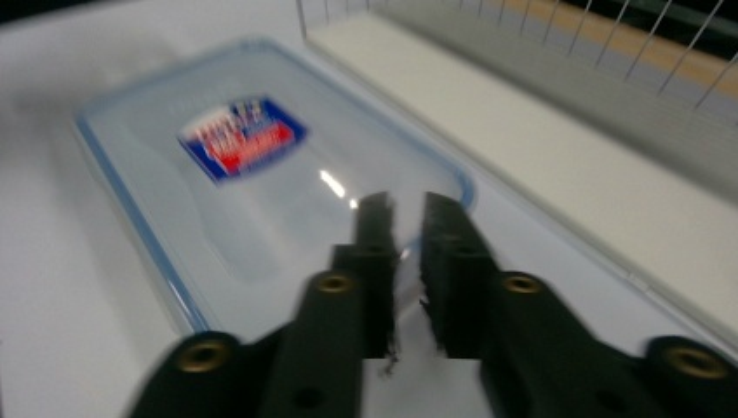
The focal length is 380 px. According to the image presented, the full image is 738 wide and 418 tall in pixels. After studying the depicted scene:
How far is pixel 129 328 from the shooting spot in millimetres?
188

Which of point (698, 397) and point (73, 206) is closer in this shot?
point (698, 397)

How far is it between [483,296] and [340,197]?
173 millimetres

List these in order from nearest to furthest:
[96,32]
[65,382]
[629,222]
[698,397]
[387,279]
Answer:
1. [698,397]
2. [387,279]
3. [65,382]
4. [629,222]
5. [96,32]

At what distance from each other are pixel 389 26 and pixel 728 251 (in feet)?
1.025

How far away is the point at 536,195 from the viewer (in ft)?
0.740

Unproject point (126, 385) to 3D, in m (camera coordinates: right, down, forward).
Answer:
(-0.110, 0.081, 0.171)

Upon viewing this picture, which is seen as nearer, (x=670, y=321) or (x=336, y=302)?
(x=336, y=302)

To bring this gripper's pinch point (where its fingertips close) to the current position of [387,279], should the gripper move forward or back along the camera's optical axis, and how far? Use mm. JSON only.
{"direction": "back", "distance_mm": 33}

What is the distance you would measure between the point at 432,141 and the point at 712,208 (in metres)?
0.169

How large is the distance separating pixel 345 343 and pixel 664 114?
316 millimetres

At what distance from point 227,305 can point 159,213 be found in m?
0.085

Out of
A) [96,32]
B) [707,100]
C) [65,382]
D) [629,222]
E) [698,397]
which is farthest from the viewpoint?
[96,32]

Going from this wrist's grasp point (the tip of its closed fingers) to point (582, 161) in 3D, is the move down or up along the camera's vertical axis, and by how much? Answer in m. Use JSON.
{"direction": "up", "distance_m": 0.037}

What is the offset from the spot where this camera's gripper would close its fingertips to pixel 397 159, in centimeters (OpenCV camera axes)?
(1.2, -4.1, 15.1)

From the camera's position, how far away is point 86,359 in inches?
7.02

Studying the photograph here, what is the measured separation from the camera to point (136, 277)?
0.680 feet

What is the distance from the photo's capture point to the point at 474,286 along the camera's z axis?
7.7cm

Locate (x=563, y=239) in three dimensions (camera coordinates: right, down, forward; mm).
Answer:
(113, 18, 219)

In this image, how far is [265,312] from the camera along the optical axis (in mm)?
194

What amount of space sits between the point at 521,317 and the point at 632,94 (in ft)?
1.000

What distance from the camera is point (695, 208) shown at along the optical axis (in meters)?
0.214

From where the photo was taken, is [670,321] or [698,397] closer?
[698,397]

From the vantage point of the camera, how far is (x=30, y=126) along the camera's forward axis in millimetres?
296

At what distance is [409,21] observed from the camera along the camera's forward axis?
37.4 cm

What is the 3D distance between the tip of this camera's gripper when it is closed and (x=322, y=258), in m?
0.109

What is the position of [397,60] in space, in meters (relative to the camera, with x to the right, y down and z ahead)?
(0.026, -0.129, 0.329)
